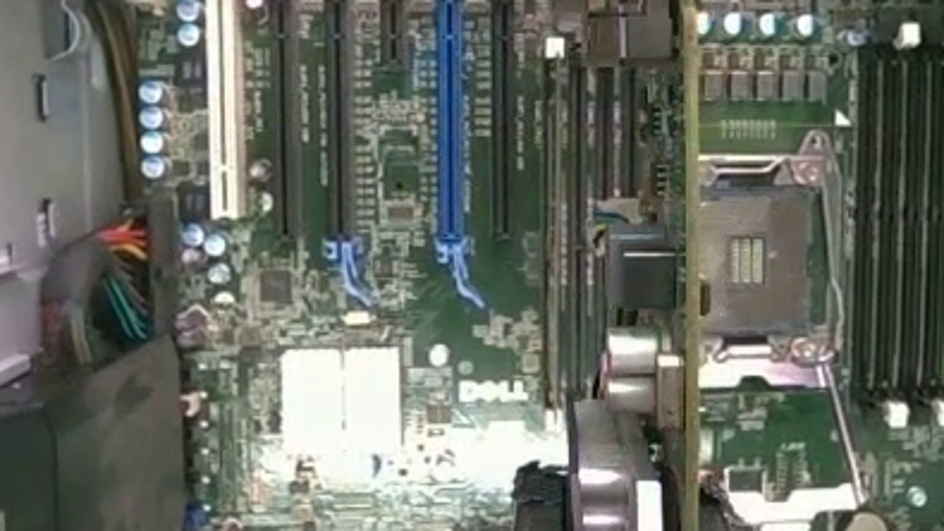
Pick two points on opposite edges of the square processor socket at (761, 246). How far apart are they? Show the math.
True size ≈ 5.8 cm
Endpoints: (761, 187), (761, 333)
Size in the image = 333 − 187 = 146 px
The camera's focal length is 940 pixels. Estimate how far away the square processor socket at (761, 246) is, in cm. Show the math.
Depth = focal length × true size ÷ size in the image = 940 × 5.8 ÷ 146 = 37.3 cm
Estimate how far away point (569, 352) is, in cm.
36.5
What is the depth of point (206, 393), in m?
0.35
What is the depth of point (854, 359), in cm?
37.7
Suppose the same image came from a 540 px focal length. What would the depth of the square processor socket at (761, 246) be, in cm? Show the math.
Depth = focal length × true size ÷ size in the image = 540 × 5.8 ÷ 146 = 21.5 cm
